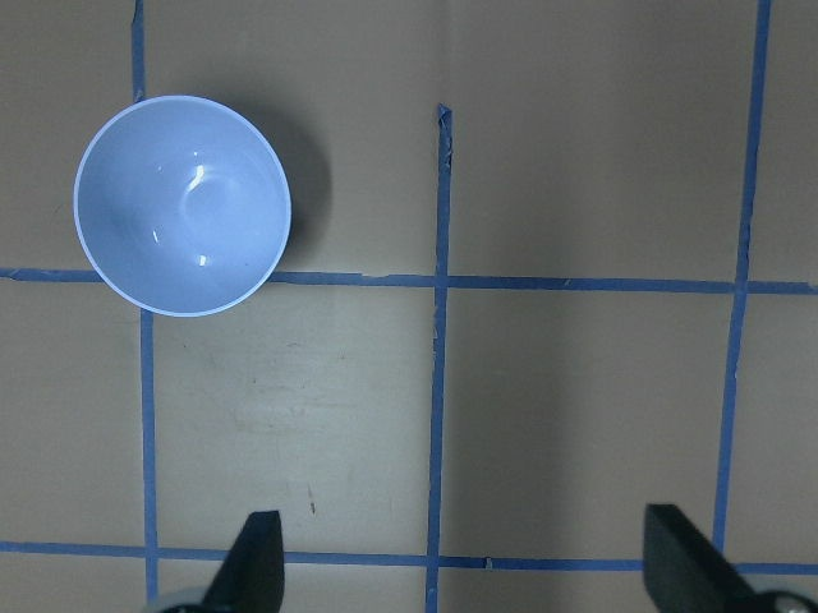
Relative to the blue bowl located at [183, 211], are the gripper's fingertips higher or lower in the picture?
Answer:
lower
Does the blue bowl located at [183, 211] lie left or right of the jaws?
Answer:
left
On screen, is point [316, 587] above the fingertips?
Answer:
no
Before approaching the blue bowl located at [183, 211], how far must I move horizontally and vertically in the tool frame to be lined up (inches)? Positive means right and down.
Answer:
[-7.7, -3.9]
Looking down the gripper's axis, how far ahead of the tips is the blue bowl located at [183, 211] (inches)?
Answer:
12.6
